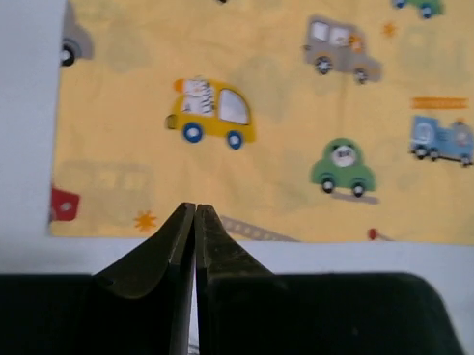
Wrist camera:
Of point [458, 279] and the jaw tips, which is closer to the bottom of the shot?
point [458, 279]
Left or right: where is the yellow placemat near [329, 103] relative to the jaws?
right
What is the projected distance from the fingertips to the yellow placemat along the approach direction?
roughly 217 mm
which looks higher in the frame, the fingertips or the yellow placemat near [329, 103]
the yellow placemat near [329, 103]
